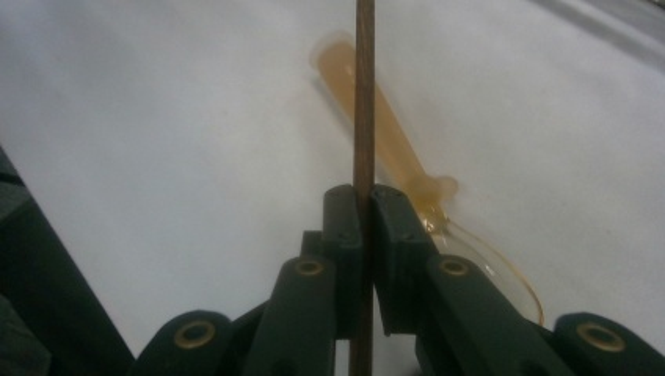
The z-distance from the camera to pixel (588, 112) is 13cm.
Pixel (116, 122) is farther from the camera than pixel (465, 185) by 3cm.
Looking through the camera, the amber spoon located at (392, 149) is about 13cm away.
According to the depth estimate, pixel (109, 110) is 16cm from the camera.
